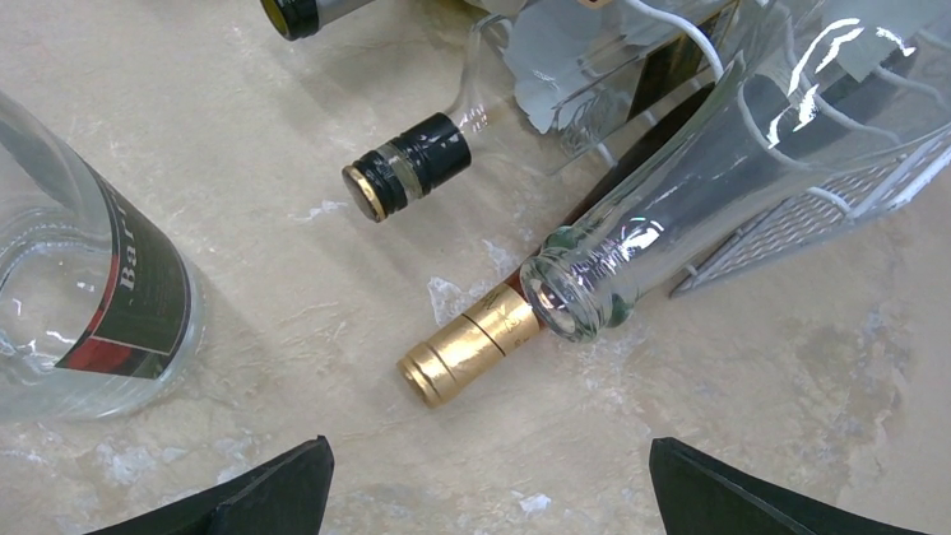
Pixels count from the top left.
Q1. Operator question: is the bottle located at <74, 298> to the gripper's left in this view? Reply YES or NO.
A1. YES

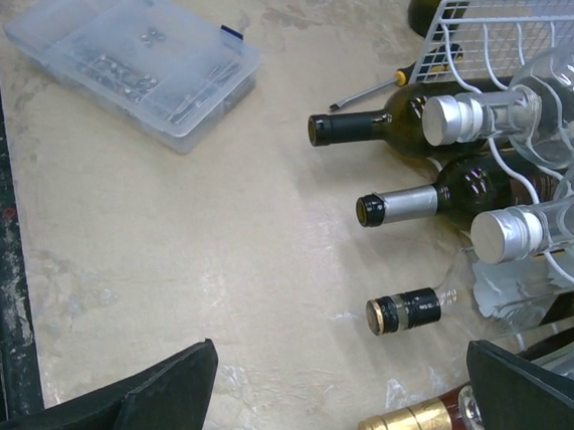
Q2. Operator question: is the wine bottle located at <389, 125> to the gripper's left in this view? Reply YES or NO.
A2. NO

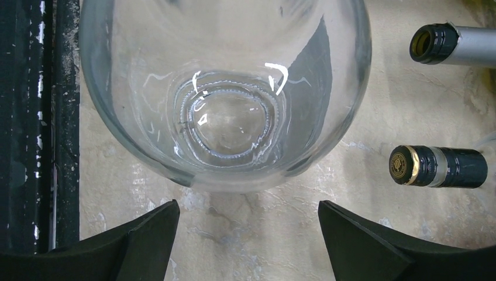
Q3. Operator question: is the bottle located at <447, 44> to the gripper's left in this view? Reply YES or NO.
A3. NO

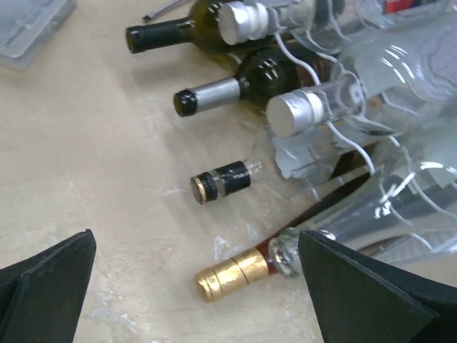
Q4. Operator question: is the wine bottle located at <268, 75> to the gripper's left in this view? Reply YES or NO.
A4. NO

